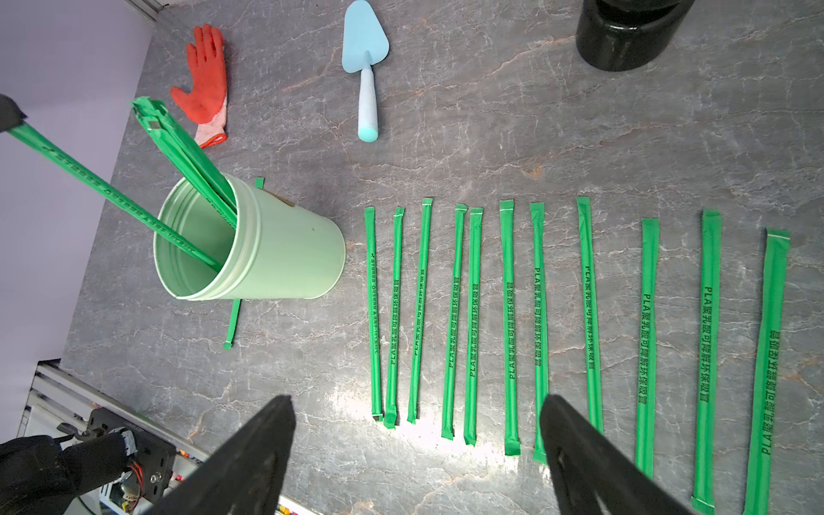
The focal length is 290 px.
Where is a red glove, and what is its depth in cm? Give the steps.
Location: (201, 104)
Edge pixels: (189, 118), (221, 33)
Span in the image = sqrt((221 - 189)^2 + (118 - 33)^2) = 91 px
Real span ≈ 15.0 cm
Distance = focal length * real span / span in the image = 290 * 15.0 / 91 = 47.8 cm
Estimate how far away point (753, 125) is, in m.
0.260
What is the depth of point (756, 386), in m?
0.233
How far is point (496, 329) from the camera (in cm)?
30.4
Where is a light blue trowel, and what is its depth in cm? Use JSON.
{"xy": [365, 38], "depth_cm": 40.4}
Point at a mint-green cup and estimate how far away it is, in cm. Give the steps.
Location: (281, 256)
Edge pixels: (248, 185), (250, 298)
Span in the image = sqrt((250 - 248)^2 + (298 - 185)^2) = 113 px
Real span ≈ 10.2 cm
Distance = focal length * real span / span in the image = 290 * 10.2 / 113 = 26.2 cm
